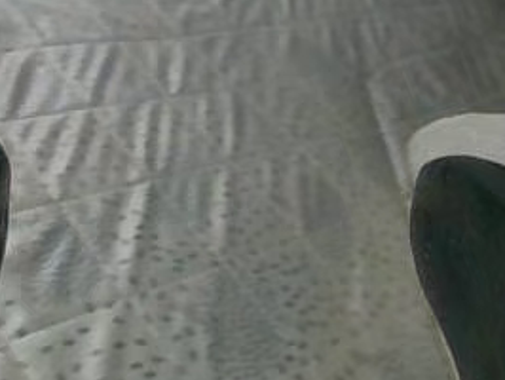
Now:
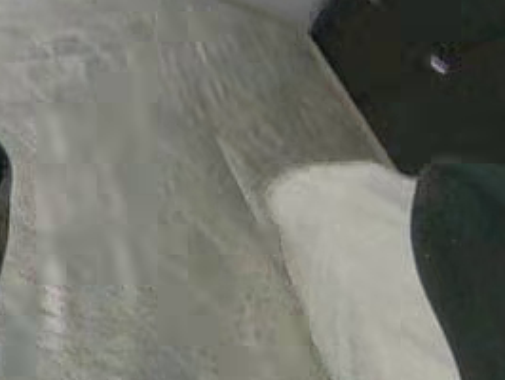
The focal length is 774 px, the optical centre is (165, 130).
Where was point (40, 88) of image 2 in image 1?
[169, 14]
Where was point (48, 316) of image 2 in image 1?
[119, 241]
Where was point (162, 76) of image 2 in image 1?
[313, 13]
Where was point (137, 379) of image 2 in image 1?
[206, 320]
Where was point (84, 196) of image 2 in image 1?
[191, 127]
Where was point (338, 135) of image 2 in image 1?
out of view
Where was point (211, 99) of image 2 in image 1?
[367, 40]
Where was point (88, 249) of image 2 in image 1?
[182, 181]
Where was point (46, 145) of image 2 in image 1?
[161, 72]
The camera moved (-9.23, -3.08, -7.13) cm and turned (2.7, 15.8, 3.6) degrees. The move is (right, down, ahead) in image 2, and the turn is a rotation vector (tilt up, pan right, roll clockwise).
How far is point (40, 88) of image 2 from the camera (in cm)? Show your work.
Same point in image 1: (169, 14)
Lens distortion: small
Without the rotation = (169, 14) rotated by (-2.7, -15.8, -3.6) degrees = (-55, 54)
Disparity in x = -55 - 40 = -95 px
Pixels from centre = -55 - 165 = -220 px
Depth = (focal length * move right - pixels from centre * move ahead) / disparity = (774 * (-9.23) - (-220) * (-7.13)) / (-95) = (-7144.02 - 1568.6) / (-95) = -8712.62 / (-95) = 91.7 cm
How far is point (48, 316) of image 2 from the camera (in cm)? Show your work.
Same point in image 1: (119, 241)
Lens distortion: small
Without the rotation = (119, 241) rotated by (-2.7, -15.8, -3.6) degrees = (-97, 296)
Disparity in x = -97 - 48 = -145 px
Pixels from centre = -97 - 165 = -262 px
Depth = (focal length * move right - pixels from centre * move ahead) / disparity = (774 * (-9.23) - (-262) * (-7.13)) / (-145) = (-7144.02 - 1868.06) / (-145) = -9012.08 / (-145) = 62.2 cm
